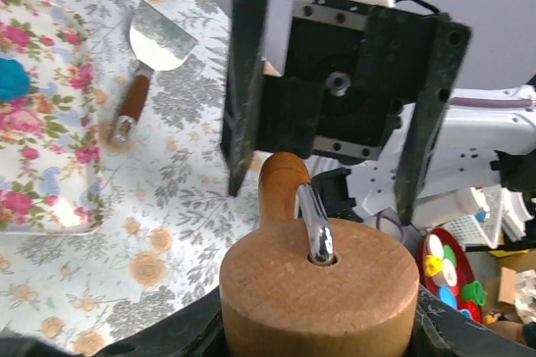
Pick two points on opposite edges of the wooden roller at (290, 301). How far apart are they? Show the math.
True size ≈ 3.5 cm
Edges: (222, 301), (415, 301)
Size in pixels = 415 - 222 = 193 px
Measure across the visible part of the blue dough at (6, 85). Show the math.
True size ≈ 4.2 cm
Edges: (6, 59), (6, 100)
Size in pixels = 100 - 59 = 41 px
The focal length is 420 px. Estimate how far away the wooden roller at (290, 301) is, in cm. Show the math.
Depth = focal length * true size / size in pixels = 420 * 3.5 / 193 = 7.6 cm
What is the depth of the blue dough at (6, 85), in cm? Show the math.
Depth = focal length * true size / size in pixels = 420 * 4.2 / 41 = 43.0 cm
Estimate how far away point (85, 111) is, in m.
0.502
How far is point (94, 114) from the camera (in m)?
0.499
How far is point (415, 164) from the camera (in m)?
0.228
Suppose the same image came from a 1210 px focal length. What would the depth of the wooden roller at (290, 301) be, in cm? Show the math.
Depth = focal length * true size / size in pixels = 1210 * 3.5 / 193 = 21.9 cm
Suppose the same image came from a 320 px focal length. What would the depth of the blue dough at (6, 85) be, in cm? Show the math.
Depth = focal length * true size / size in pixels = 320 * 4.2 / 41 = 32.8 cm
